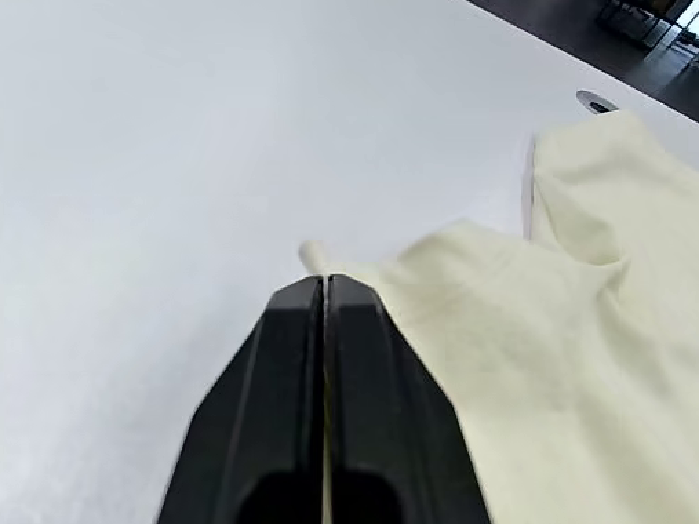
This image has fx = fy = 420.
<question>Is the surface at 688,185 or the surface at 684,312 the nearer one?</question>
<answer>the surface at 684,312</answer>
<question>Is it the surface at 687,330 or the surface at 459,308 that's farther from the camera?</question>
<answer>the surface at 687,330</answer>
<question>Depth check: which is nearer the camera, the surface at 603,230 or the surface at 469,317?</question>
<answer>the surface at 469,317</answer>
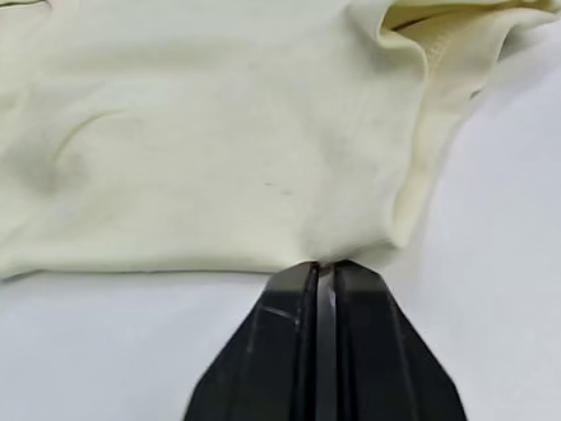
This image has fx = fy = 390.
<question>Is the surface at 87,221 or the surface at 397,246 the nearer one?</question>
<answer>the surface at 397,246</answer>
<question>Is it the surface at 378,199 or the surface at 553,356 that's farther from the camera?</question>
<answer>the surface at 378,199</answer>
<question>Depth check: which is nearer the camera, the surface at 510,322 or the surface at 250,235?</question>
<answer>the surface at 510,322</answer>
